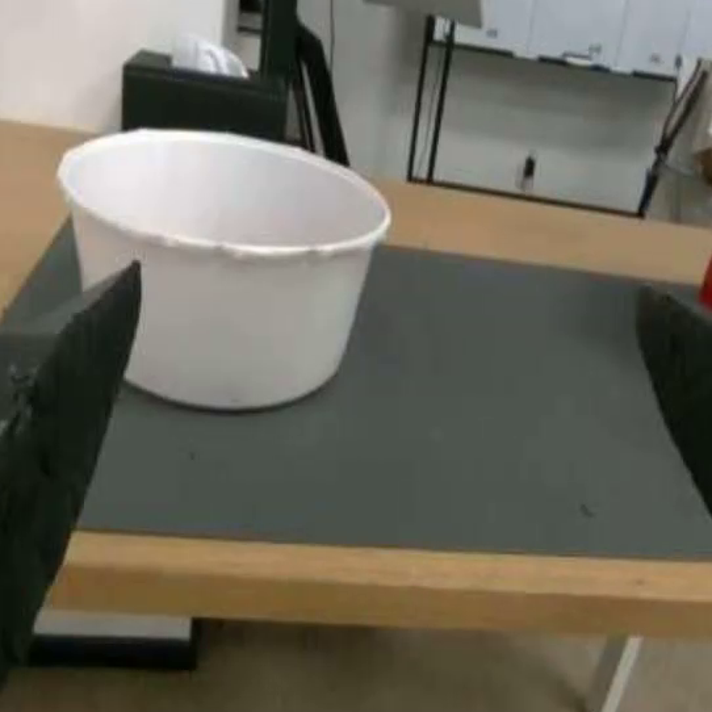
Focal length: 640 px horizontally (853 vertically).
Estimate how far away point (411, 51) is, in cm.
314.6
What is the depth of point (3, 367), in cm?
9.0
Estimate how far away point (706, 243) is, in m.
0.934
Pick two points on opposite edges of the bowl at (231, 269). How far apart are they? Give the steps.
Real size ≈ 18.2 cm
Opposite edges: (80, 269), (368, 269)
Size in the image = 368 − 80 = 288 px
